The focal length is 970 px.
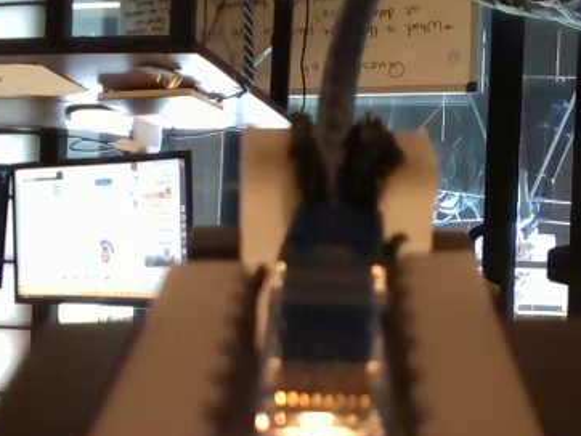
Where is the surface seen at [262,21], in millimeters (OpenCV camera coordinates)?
(-56, -396, 2021)

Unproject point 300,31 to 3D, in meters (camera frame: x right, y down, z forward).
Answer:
(0.024, -0.403, 2.155)

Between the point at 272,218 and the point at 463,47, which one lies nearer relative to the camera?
the point at 272,218

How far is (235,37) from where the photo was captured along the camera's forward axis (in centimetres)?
178.9

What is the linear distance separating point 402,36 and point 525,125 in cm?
47.1

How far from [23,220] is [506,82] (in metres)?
1.180

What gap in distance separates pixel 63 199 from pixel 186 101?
0.436 meters

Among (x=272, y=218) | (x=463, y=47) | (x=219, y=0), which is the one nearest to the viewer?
(x=272, y=218)

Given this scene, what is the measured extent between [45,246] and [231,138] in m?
0.569

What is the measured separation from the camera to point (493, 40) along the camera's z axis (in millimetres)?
2410

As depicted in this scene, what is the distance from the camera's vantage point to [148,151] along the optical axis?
2065 mm

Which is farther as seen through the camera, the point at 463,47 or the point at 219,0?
the point at 463,47

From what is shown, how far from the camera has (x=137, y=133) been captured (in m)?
2.041

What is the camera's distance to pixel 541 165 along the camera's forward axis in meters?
2.497

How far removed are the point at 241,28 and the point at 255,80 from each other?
20.4cm

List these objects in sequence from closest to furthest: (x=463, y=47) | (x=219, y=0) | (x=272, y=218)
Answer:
(x=272, y=218) < (x=219, y=0) < (x=463, y=47)

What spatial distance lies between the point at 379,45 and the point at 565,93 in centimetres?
54.3

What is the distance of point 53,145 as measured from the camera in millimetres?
2308

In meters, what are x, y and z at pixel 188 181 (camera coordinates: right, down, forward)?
(-0.201, -0.071, 1.954)

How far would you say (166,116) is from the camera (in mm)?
1993

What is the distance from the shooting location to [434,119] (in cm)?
272.9

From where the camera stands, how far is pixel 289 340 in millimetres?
100
